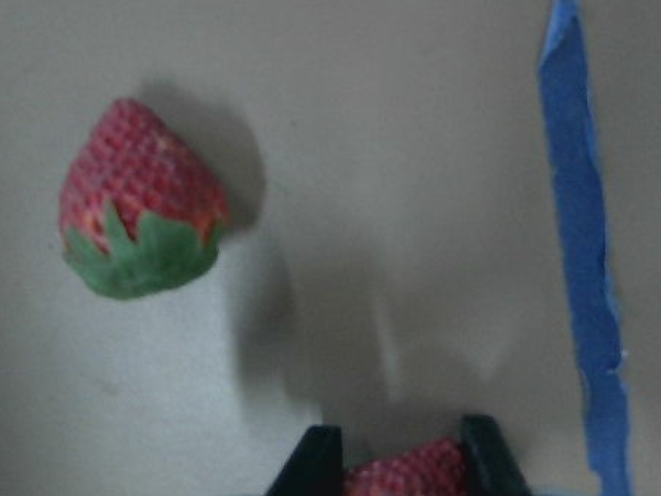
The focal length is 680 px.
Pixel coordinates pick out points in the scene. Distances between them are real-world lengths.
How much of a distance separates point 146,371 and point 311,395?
0.124ft

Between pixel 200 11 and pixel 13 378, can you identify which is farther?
pixel 13 378

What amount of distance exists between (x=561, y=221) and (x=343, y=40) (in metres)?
0.06

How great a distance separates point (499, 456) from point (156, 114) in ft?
0.33

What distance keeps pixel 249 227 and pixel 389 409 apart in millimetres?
51

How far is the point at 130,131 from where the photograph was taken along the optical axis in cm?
12.7

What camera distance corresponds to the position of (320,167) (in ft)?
0.47

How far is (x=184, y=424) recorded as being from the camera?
0.16 meters

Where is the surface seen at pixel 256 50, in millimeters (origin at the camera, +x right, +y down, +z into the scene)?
(-15, -40, 137)

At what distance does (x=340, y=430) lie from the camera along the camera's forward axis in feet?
0.51

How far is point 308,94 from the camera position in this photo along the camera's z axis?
13.8cm

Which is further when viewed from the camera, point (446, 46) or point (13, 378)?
point (13, 378)

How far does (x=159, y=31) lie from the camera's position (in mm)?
138

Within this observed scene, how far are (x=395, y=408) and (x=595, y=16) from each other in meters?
0.09

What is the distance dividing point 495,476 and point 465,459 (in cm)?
2.0

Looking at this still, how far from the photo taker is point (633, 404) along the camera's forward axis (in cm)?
14.8

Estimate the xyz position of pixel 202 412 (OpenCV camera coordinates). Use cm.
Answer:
(-2.9, 3.7, 15.8)

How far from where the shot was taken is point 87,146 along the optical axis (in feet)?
0.43

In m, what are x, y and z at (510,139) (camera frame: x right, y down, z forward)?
(0.036, -0.022, 0.137)

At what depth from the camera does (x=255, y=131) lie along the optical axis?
0.464ft
